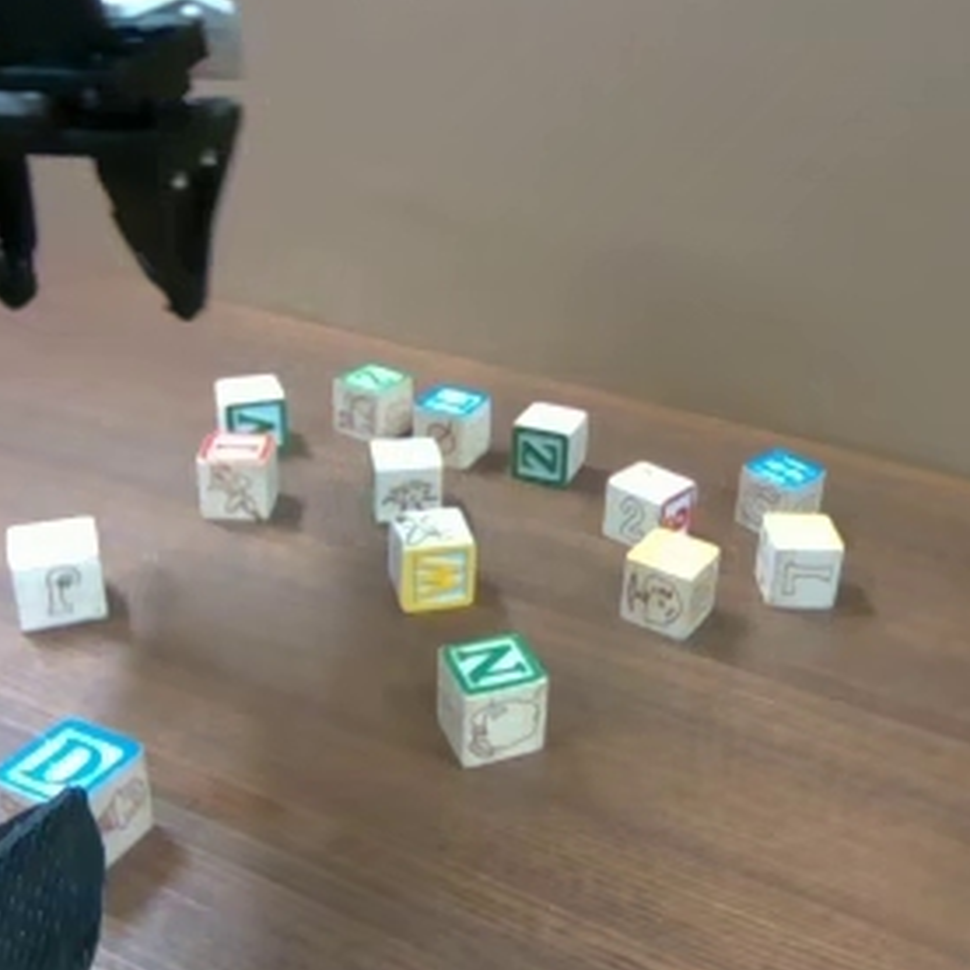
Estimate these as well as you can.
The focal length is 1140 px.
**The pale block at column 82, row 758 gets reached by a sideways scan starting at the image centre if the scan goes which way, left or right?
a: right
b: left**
b

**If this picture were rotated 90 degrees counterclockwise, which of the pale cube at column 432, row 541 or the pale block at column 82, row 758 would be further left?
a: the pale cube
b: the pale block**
a

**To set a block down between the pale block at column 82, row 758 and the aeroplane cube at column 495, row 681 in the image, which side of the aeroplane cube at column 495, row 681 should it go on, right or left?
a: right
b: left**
b

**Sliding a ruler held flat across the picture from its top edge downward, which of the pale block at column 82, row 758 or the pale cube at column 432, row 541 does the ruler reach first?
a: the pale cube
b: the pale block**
a

